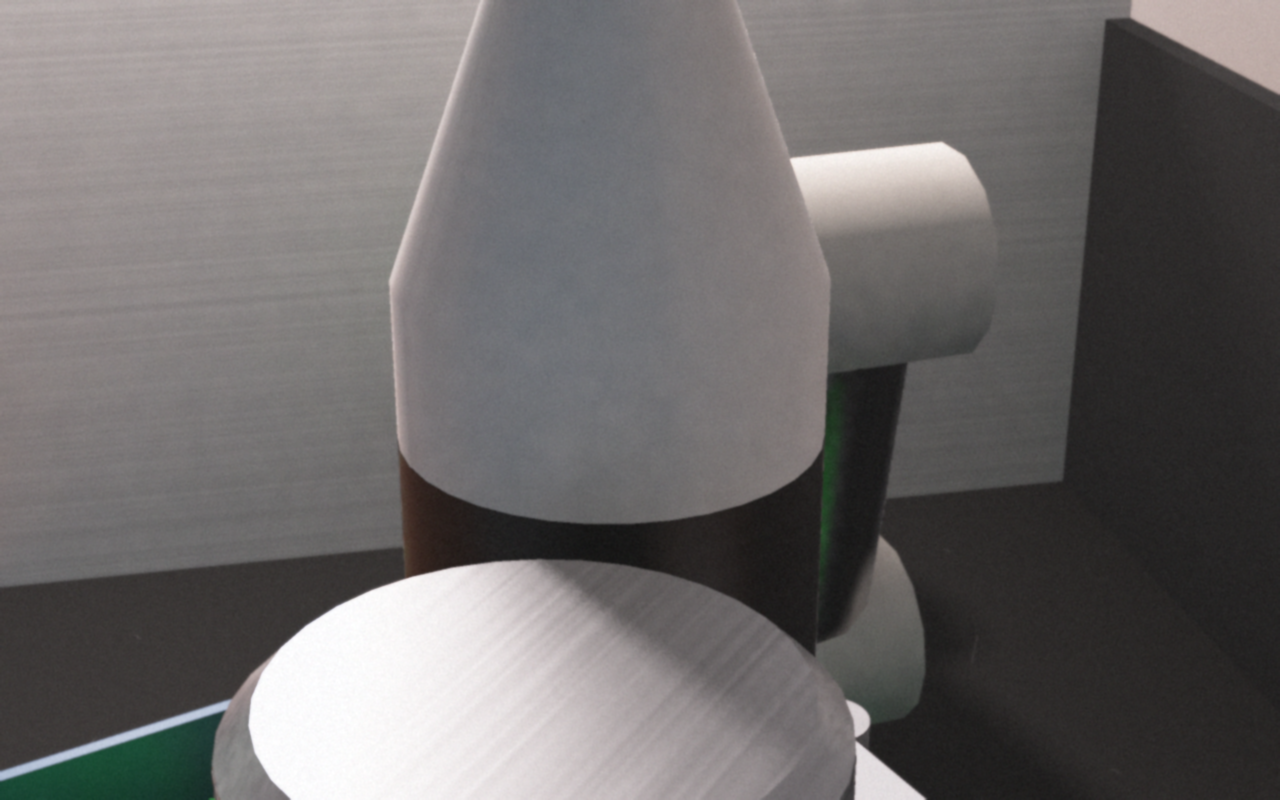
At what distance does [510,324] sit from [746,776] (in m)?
0.077

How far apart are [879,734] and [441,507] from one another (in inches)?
41.96

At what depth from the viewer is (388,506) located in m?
1.520

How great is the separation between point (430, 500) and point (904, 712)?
32.03 inches

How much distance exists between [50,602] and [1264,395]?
0.858 meters

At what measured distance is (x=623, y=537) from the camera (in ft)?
0.847

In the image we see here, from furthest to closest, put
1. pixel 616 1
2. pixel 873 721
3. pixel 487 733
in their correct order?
pixel 873 721, pixel 616 1, pixel 487 733

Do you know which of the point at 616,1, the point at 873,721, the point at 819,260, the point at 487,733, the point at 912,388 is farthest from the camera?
the point at 912,388

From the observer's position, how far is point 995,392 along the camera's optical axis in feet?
5.229

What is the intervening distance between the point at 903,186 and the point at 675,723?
71.2 cm

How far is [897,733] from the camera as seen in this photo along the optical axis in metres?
1.299

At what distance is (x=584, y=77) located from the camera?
0.807 feet

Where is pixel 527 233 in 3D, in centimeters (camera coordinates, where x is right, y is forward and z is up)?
(-1.4, 24.9, 2.1)

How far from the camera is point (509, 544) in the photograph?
0.858ft

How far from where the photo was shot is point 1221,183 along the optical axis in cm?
133.7

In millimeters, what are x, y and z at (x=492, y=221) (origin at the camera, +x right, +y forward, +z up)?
(-18, 251, 22)

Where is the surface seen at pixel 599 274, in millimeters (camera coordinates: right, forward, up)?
(-5, 247, 15)

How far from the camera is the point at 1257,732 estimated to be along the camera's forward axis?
1300mm

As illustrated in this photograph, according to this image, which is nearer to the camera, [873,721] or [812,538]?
[812,538]

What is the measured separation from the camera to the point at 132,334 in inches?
56.07

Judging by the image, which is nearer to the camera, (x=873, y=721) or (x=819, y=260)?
(x=819, y=260)

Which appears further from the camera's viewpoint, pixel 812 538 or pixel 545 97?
pixel 812 538

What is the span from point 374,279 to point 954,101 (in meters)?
0.445
